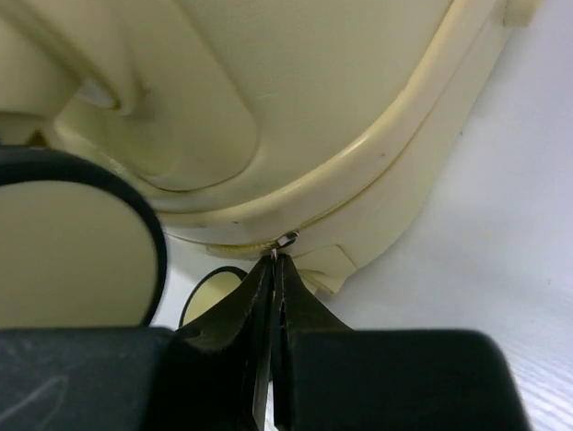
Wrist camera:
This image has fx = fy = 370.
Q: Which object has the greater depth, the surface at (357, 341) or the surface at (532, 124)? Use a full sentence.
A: Of the surface at (357, 341) and the surface at (532, 124), the one with the larger depth is the surface at (532, 124).
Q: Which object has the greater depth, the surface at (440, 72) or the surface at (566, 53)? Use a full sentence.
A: Of the surface at (440, 72) and the surface at (566, 53), the one with the larger depth is the surface at (566, 53).
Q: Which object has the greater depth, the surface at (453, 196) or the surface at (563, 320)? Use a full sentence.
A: Of the surface at (453, 196) and the surface at (563, 320), the one with the larger depth is the surface at (453, 196).
